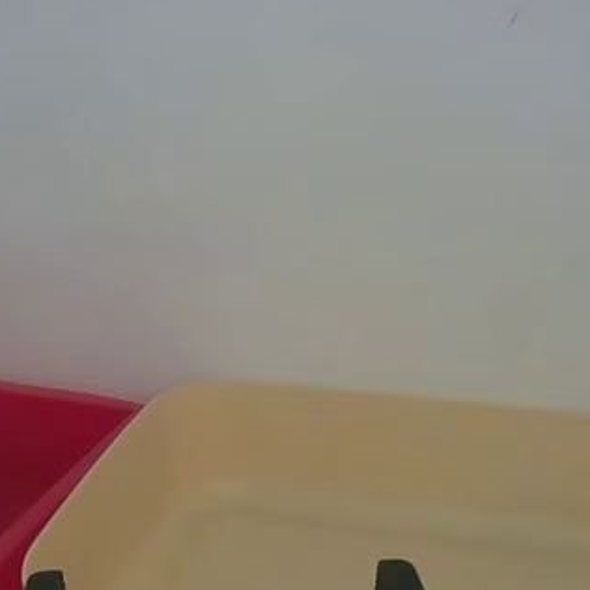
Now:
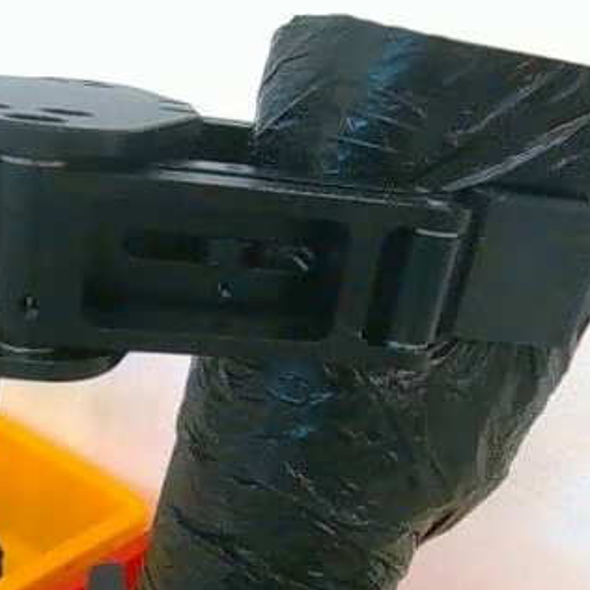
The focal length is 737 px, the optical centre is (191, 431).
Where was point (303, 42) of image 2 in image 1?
out of view
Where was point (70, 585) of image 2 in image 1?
out of view
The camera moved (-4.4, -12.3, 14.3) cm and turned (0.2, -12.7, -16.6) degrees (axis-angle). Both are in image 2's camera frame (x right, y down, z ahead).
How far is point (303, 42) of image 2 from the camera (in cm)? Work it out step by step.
Same point in image 1: out of view, so can't triangulate
Depth ≈ 8.7 cm
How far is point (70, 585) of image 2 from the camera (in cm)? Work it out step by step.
Same point in image 1: out of view, so can't triangulate
Depth ≈ 32.8 cm
